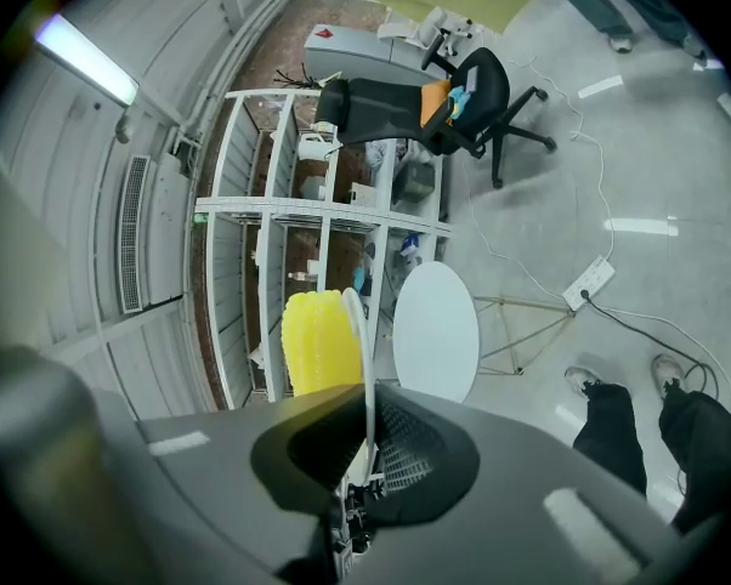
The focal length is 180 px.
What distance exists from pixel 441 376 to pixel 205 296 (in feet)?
7.340

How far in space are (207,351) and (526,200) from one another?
305.6 cm

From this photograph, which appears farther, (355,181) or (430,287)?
(355,181)

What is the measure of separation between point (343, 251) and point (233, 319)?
1.222 m

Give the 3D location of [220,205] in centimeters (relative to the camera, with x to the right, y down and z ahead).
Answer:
(-97.0, -58.1, 98.8)

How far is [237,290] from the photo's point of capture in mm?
1549

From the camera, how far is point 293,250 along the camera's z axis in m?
1.709

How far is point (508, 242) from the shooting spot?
81.7cm

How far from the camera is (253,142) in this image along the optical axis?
1306 mm

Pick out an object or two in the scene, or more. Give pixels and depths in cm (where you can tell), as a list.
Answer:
- corn (316, 341)
- plate (367, 351)
- table (437, 330): 48.8 cm

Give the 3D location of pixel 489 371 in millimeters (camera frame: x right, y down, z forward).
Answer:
(700, 449, 865)

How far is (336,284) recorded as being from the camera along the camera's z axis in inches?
72.94

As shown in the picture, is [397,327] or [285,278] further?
[285,278]

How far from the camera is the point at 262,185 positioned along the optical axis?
1536 millimetres

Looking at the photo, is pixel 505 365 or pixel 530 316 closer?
pixel 530 316

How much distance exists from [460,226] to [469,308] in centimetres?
111.3

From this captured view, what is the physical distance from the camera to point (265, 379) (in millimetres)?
1891

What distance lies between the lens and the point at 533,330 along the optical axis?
25.74 inches
